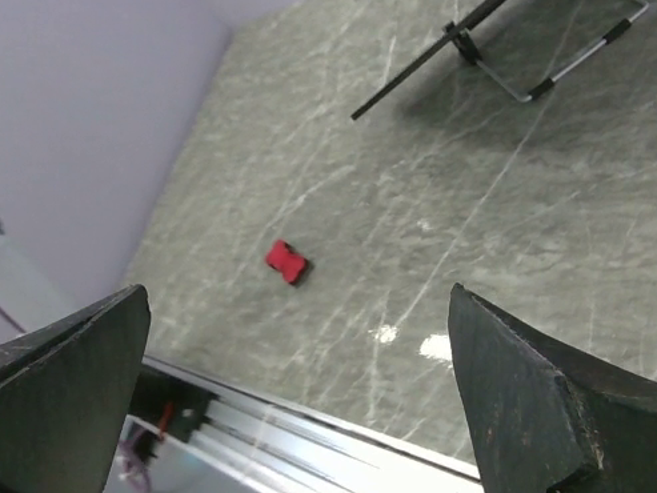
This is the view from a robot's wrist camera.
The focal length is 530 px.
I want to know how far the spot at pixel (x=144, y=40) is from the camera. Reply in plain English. Estimated at 100.5 centimeters.
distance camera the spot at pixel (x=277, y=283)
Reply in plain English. Maybe 69.8 centimeters.
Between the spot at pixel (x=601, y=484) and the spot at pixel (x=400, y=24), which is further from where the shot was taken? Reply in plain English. The spot at pixel (x=400, y=24) is deeper.
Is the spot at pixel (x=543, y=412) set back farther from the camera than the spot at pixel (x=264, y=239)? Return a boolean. False
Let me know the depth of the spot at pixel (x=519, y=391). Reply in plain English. The camera is 9.8 centimeters from the spot at pixel (x=519, y=391).
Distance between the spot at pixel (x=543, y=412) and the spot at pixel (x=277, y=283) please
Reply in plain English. Around 62.0 centimeters.
